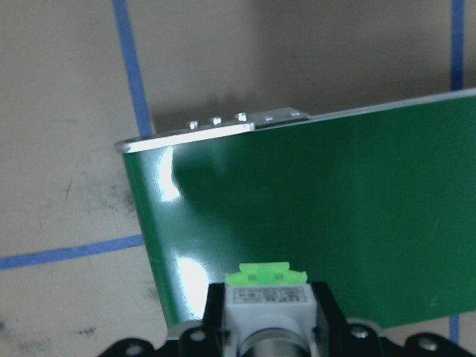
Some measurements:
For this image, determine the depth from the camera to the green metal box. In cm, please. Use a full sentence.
Relative to the camera, the green metal box sits at a depth of 21.0 centimeters.
